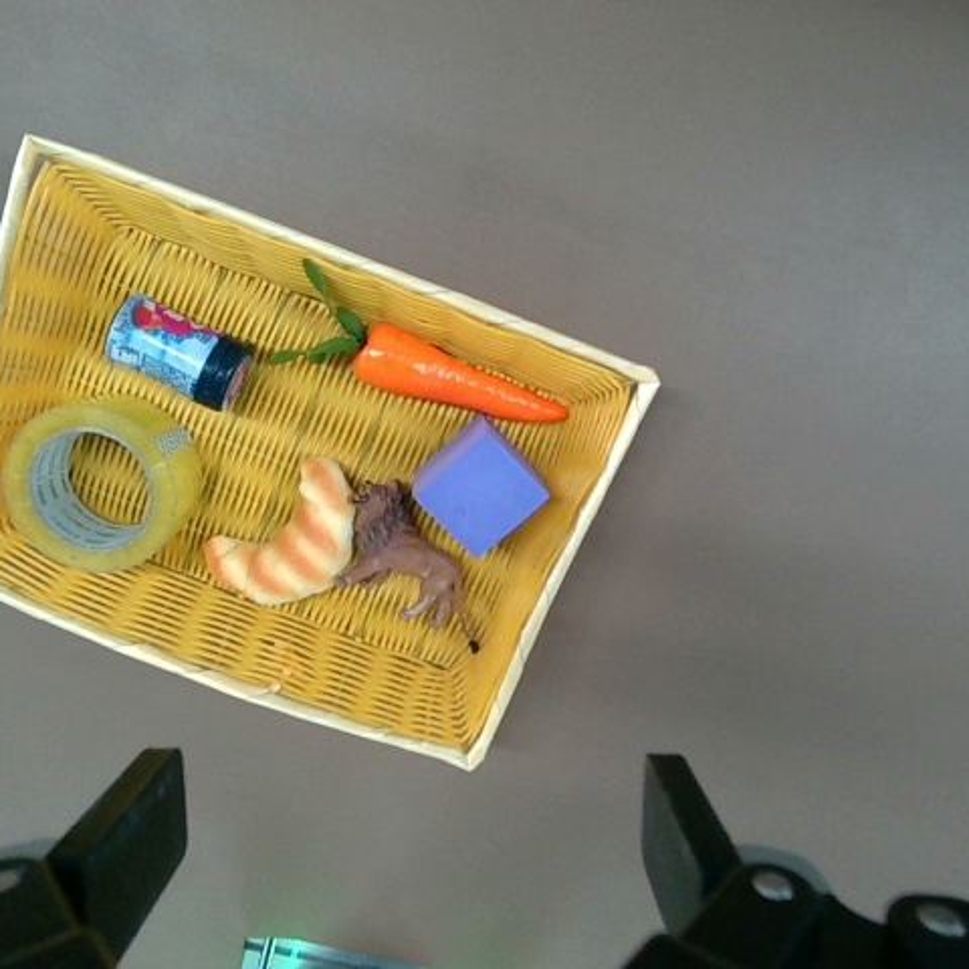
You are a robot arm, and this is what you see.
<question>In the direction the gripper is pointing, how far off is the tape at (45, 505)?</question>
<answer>~350mm</answer>
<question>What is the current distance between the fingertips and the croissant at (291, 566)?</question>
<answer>~379mm</answer>
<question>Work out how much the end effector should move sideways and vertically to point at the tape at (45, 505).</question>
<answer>left by 266mm; up by 8mm</answer>
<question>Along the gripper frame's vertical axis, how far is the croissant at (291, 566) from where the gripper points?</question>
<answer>down by 35mm</answer>
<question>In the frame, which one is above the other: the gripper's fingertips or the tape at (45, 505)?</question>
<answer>the tape at (45, 505)</answer>
